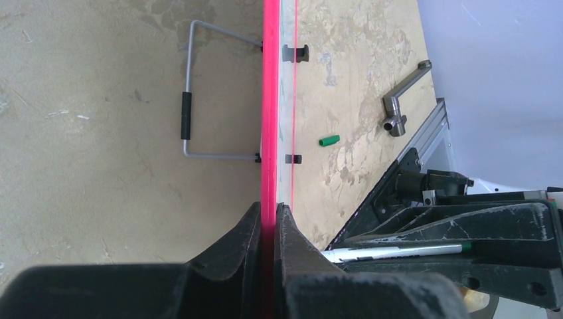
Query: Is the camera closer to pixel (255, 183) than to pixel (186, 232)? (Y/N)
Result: N
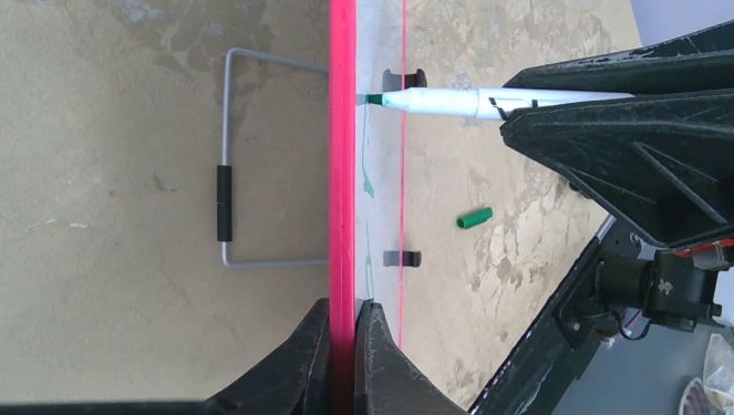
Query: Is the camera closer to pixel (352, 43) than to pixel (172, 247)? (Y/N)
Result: Y
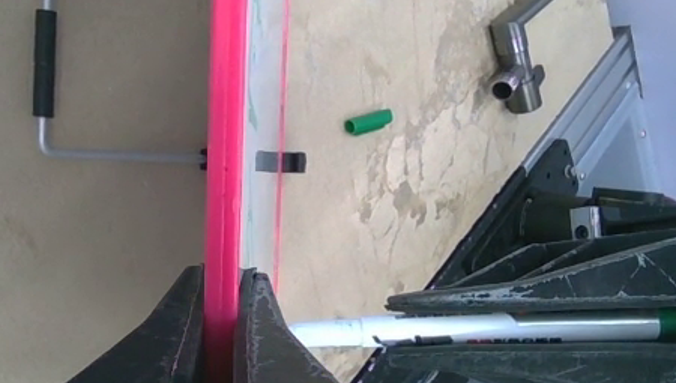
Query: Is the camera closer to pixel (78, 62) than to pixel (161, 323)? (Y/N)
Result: N
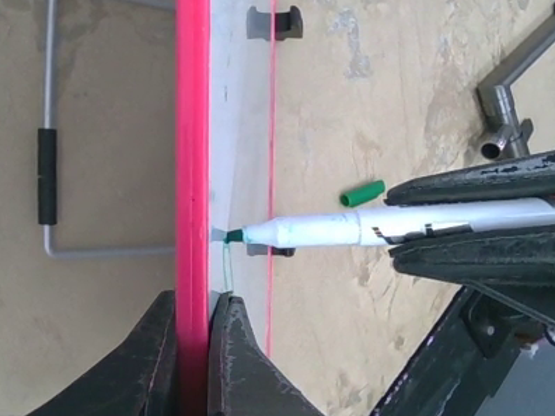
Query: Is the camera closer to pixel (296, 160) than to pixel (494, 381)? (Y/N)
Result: Y
